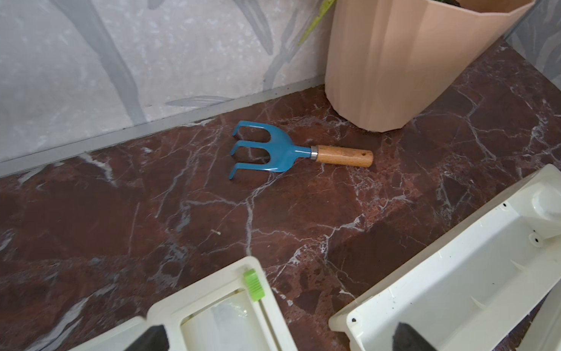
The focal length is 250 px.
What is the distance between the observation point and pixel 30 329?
22.9 centimetres

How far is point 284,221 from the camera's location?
31.5cm

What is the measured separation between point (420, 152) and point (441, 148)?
0.040 metres

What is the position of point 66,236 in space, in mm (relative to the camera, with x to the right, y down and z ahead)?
(-234, 63, 273)

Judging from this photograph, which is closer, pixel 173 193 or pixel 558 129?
pixel 173 193

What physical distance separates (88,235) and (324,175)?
0.292 meters

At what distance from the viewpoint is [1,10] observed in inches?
9.08

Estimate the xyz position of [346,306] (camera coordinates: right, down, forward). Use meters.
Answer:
(0.071, 0.133, 0.266)

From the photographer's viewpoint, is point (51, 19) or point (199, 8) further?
point (199, 8)

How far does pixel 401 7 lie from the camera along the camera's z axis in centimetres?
24.9

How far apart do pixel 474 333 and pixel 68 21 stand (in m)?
0.516

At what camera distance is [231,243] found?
0.961 ft

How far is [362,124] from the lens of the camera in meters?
0.390

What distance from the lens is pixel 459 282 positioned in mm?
304

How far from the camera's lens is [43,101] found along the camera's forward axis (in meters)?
0.298

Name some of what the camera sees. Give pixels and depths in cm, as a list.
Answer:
- blue hand rake (273, 150): 33.9 cm
- beige plant pot (408, 54): 27.7 cm

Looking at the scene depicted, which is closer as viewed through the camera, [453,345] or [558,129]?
[453,345]

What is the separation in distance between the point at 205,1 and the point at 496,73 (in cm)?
56.2
